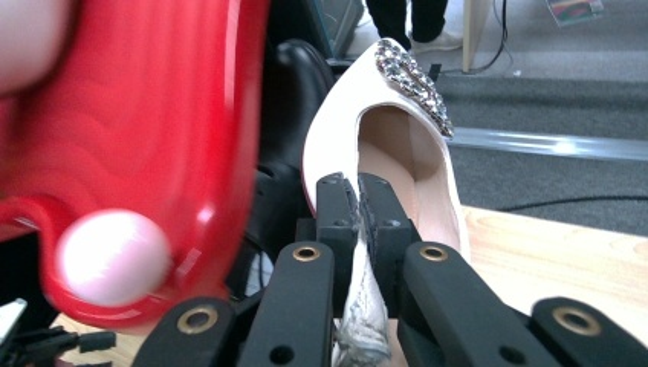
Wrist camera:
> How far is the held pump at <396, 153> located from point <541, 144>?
Roughly 126.3 cm.
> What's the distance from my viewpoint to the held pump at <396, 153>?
Roughly 18.2 cm.
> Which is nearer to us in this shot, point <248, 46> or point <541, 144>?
Point <248, 46>.
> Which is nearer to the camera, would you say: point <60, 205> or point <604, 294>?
Point <60, 205>.
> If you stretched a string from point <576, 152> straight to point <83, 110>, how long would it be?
Roughly 138.7 cm.
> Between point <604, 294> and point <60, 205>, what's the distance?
Roughly 48.0 cm.
